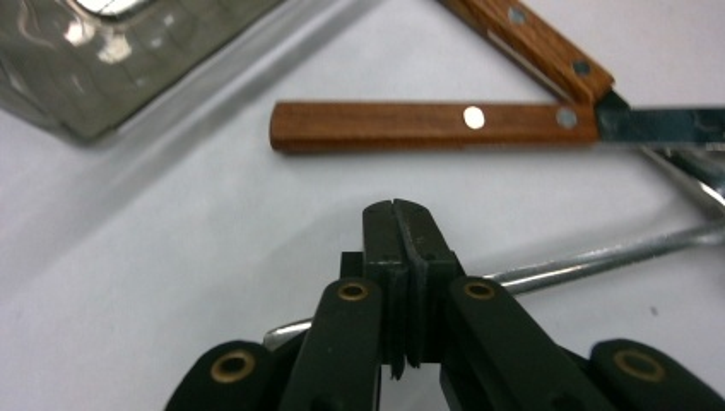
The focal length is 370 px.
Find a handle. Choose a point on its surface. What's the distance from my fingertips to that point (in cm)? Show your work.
Where the fingertips would meet: at (394, 230), depth ≈ 11.4 cm
Handle: at (313, 125), depth ≈ 11.4 cm
Forward = object depth - fingertip depth = 11.4 - 11.4 = 0.0 cm
Right of the fingertips ≈ -2.5 cm
Down from the fingertips ≈ -3.2 cm
Distance = √(forward² + right² + down²) = √(0.0² + (-2.5)² + (-3.2)²) = 4.1 cm
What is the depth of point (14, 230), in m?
0.117
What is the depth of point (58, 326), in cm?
10.9
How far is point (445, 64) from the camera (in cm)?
12.9
